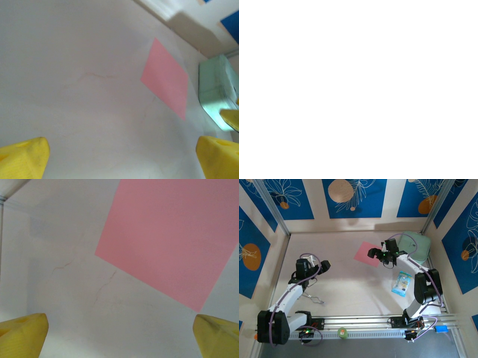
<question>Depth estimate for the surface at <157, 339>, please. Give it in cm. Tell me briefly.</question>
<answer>20.2 centimeters.</answer>
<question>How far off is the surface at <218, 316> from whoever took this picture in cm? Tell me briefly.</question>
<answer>About 16.3 centimeters.</answer>
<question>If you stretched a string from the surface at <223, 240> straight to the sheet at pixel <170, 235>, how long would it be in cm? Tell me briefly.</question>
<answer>Around 6.1 centimeters, point to point.</answer>
